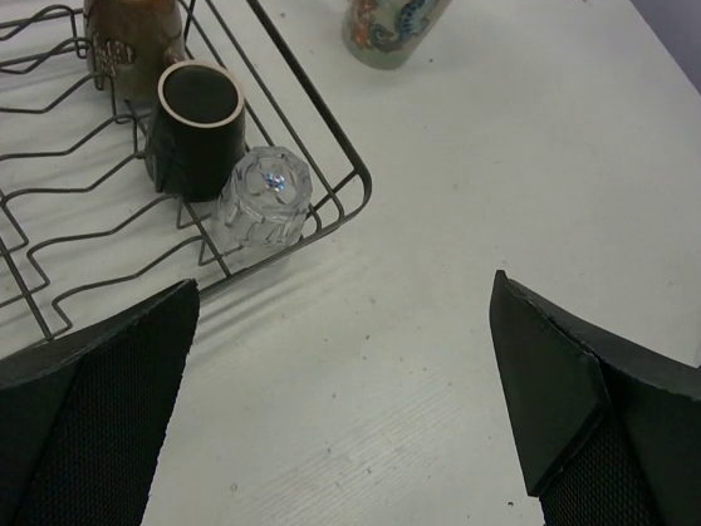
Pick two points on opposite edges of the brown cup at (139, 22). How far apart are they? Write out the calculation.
Physical size ≈ 5.9 cm
Endpoints: (86, 28), (179, 19)
Size in the image = √((179 - 86)² + (28 - 19)²) = 93 px
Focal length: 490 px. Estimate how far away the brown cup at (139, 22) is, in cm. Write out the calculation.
Depth = focal length × physical size / size in the image = 490 × 5.9 / 93 = 31.1 cm
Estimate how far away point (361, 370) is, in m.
0.363
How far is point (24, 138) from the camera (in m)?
0.343
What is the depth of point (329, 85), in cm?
45.5
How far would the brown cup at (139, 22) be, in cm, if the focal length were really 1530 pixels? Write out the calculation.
Depth = focal length × physical size / size in the image = 1530 × 5.9 / 93 = 97.1 cm
